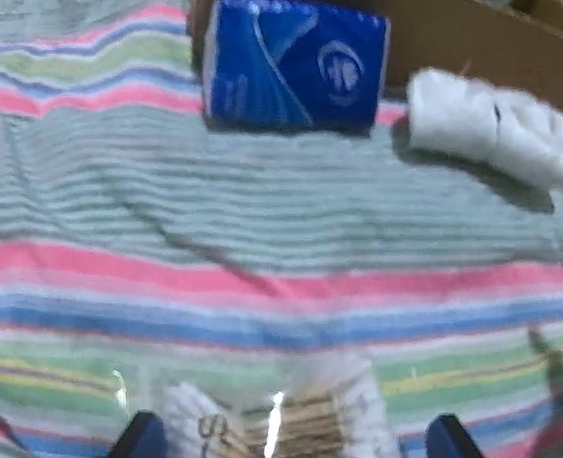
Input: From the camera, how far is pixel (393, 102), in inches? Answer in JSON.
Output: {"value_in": 8.4}
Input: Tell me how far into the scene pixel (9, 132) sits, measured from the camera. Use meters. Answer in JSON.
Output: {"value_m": 0.158}
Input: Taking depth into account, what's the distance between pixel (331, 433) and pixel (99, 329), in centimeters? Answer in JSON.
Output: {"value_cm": 8.0}
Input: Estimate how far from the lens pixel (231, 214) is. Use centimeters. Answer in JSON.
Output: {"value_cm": 15.3}
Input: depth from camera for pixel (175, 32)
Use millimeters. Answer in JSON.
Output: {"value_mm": 215}
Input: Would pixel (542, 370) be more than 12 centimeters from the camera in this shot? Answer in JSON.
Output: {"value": true}
